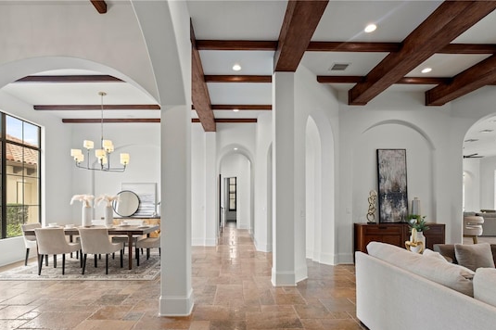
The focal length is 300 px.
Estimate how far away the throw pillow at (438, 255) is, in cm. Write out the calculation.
Edge pixels: (423, 251), (451, 260)
Actual size ≈ 24.0 cm
Size in pixels = √((451 − 423)² + (260 − 251)²) = 29 px
Depth = focal length × actual size / size in pixels = 300 × 24.0 / 29 = 248.3 cm
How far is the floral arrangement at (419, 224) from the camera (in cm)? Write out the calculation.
Edge pixels: (408, 223), (427, 223)
Actual size ≈ 27.6 cm
Size in pixels = 427 − 408 = 19 px
Depth = focal length × actual size / size in pixels = 300 × 27.6 / 19 = 435.8 cm
